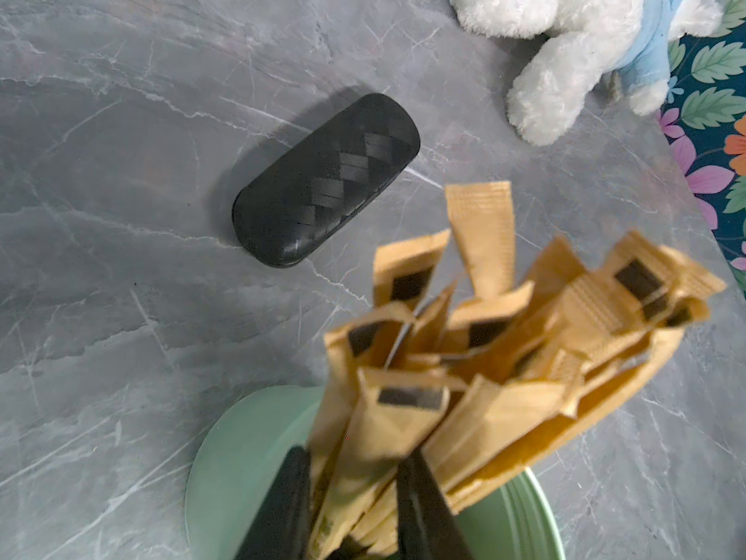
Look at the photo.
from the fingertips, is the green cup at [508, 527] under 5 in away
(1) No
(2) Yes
2
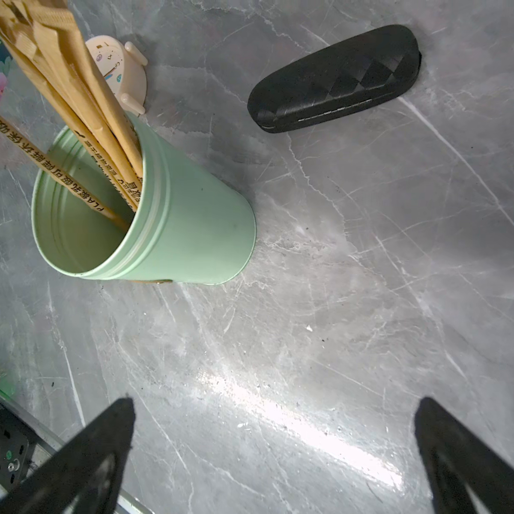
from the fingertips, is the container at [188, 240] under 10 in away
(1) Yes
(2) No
1
